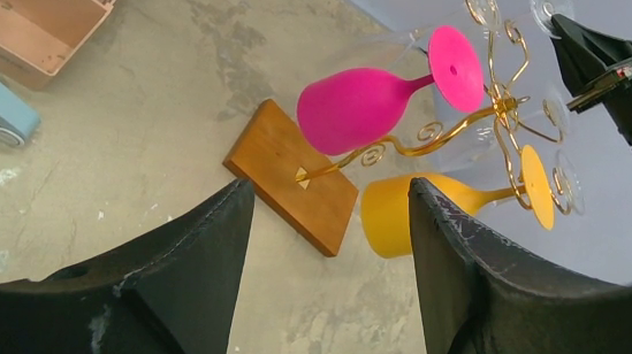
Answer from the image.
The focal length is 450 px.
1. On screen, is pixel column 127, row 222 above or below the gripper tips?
below
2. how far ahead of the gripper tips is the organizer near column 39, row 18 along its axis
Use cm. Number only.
27.6
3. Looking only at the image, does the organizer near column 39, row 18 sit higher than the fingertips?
yes
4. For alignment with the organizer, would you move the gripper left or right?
left
